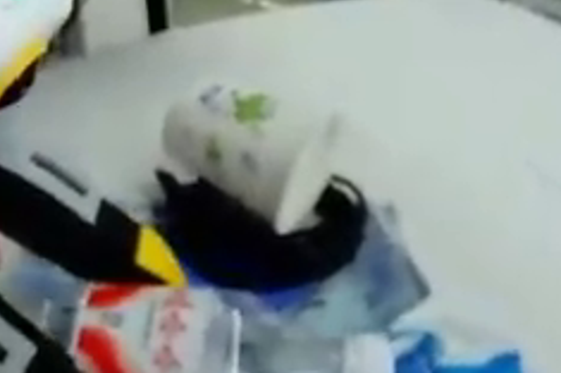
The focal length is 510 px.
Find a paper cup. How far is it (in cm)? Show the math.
Position in the image: (259, 144)
Edge pixels: (222, 187), (283, 98)
Size in pixels = √((283 - 222)² + (187 - 98)²) = 108 px
Physical size ≈ 5.5 cm
Distance from the camera = focal length × physical size / size in pixels = 510 × 5.5 / 108 = 26.0 cm
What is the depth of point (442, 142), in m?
0.384
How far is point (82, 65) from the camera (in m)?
0.508
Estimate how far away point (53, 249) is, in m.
0.182
